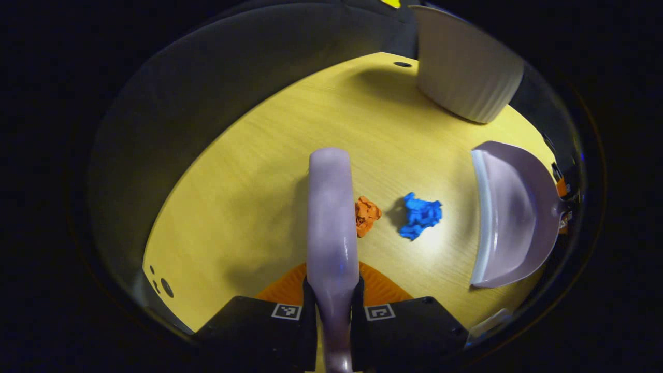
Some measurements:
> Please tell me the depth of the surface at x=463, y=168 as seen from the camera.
about 17.3 cm
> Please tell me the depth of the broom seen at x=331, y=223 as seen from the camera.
about 11.7 cm
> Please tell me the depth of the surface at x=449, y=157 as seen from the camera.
about 18.1 cm
